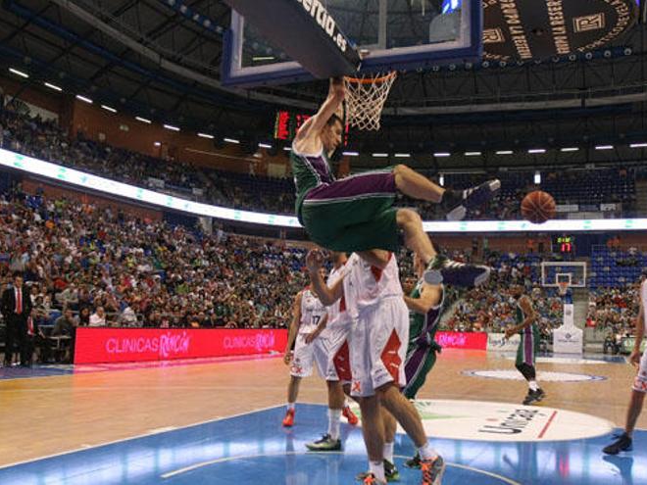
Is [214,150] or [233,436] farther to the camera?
[214,150]

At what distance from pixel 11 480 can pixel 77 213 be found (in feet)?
78.0

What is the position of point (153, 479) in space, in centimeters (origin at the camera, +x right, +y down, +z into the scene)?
(-134, 187, 502)

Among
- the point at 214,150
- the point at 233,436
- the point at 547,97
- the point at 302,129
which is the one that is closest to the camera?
the point at 302,129

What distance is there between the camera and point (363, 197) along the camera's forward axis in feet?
12.7

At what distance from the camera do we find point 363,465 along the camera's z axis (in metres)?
5.76

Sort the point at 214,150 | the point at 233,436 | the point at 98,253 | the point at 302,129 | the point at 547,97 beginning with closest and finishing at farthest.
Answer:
the point at 302,129 < the point at 233,436 < the point at 98,253 < the point at 547,97 < the point at 214,150

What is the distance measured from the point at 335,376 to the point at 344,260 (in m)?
1.27

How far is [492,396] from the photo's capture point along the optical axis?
1130 centimetres

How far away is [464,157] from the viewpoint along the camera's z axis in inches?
1757

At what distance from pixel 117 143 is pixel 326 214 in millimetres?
35377

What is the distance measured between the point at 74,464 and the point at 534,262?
3670 centimetres

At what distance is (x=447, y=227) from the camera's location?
41448mm

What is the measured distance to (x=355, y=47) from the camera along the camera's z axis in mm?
5700

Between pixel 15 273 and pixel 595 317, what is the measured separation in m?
26.0

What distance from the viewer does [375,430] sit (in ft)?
14.1

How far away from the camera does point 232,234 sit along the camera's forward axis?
3983cm

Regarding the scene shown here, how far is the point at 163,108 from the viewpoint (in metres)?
37.3

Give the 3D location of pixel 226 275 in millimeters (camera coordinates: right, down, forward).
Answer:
(-4766, 1652, 31359)

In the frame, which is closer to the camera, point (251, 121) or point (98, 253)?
point (98, 253)

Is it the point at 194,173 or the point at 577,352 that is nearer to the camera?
the point at 577,352

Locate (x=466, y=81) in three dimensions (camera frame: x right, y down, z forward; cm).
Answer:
(833, -938, 3631)

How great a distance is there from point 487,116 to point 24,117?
2528cm
